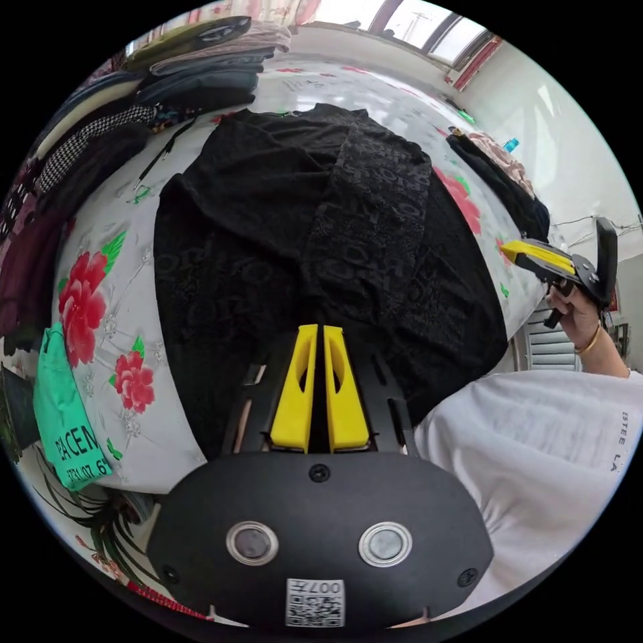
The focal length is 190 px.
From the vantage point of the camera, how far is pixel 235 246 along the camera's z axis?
0.610 ft

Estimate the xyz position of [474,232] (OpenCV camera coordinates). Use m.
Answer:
(0.302, -0.186, 0.274)

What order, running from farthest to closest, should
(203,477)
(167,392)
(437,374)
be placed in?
1. (437,374)
2. (167,392)
3. (203,477)

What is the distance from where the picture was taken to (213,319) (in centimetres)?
17.3

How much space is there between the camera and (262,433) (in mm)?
61

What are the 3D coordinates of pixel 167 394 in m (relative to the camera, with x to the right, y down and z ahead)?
(-0.168, 0.073, 0.153)

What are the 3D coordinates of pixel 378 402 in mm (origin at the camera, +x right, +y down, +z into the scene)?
(23, 32, 73)

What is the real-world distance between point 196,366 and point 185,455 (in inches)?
4.21

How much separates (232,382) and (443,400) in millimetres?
250

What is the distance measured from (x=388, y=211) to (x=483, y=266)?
20.6 cm

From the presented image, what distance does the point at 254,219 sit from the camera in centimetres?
19.3

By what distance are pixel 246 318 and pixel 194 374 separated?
79 millimetres

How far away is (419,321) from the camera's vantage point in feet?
0.697

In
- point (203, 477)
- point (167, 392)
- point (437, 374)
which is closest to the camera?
point (203, 477)

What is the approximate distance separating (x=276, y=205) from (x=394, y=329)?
20.3cm

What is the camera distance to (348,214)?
0.214m

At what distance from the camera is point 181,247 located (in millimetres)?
172

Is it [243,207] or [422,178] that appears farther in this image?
[422,178]

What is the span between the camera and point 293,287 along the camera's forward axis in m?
0.193

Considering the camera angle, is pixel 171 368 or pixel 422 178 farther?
pixel 422 178

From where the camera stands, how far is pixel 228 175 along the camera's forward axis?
0.190m

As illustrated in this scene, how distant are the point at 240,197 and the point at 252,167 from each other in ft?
0.200

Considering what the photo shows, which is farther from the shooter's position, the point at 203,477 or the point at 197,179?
the point at 197,179
